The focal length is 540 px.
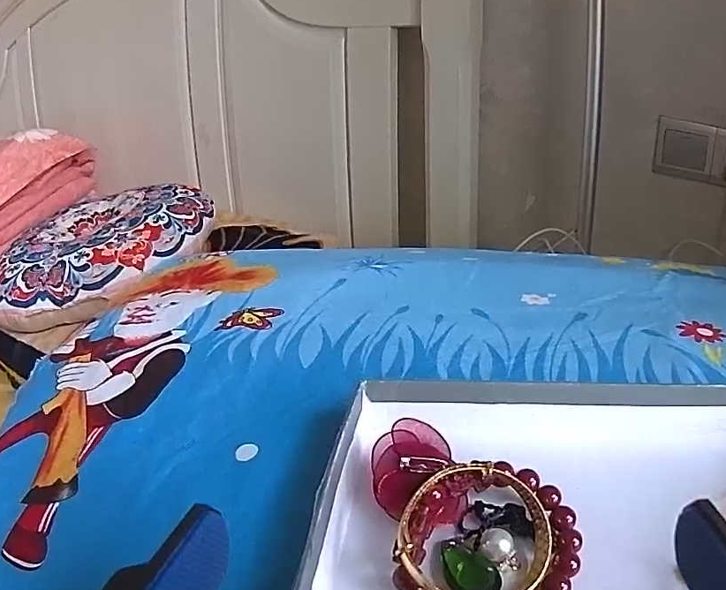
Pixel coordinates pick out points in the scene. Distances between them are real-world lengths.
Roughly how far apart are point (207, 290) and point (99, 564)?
0.265 meters

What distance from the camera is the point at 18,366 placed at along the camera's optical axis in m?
0.602

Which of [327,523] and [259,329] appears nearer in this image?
[327,523]

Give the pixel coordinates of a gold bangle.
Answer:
(419, 527)

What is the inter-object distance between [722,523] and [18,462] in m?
0.355

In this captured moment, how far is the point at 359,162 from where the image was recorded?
862 millimetres

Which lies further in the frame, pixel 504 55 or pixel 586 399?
pixel 504 55

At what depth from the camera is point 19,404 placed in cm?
33.1

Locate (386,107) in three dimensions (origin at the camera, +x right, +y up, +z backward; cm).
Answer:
(2.9, 28.8, -80.4)

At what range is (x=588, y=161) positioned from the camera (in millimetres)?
674

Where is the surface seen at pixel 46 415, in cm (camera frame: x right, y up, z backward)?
(-21.7, -7.2, -31.7)

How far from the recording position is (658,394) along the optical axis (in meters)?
0.246

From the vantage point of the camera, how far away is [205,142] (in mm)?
968

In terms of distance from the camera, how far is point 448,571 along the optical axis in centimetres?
19.0

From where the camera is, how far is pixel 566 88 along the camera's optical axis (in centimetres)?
72.3

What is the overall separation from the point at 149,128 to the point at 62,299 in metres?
0.526

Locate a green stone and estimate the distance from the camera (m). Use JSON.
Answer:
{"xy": [468, 567], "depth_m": 0.190}

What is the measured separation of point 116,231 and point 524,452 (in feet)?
2.008

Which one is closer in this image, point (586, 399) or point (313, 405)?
point (586, 399)
